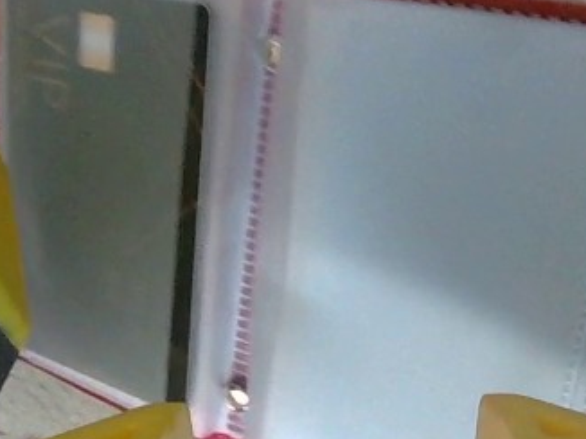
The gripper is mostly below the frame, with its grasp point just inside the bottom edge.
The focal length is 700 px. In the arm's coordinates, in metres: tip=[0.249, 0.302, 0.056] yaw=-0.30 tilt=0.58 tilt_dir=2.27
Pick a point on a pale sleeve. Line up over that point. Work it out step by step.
Pale sleeve: at (470, 256)
Where the gripper would land: (439, 331)
Gap right in the image ≈ 0.006 m
Gap up in the image ≈ 0.015 m
Image right, in the arm's axes = (cos(yaw), sin(yaw)) = (cos(-0.30), sin(-0.30)) = (0.955, -0.296)
Image up, in the arm's axes = (-sin(yaw), cos(yaw)) = (0.296, 0.955)
Move = gap right × image right + gap up × image up = 0.006 × (0.955, -0.296) + 0.015 × (0.296, 0.955) = (0.010, 0.013) m
New position = tip + move = (0.249, 0.302) + (0.010, 0.013) = (0.259, 0.315) m
Distance to move = √(0.010² + 0.013²) = 0.016 m
Lined up to begin with (within 0.02 m)? 0.016 < 0.02, so yes
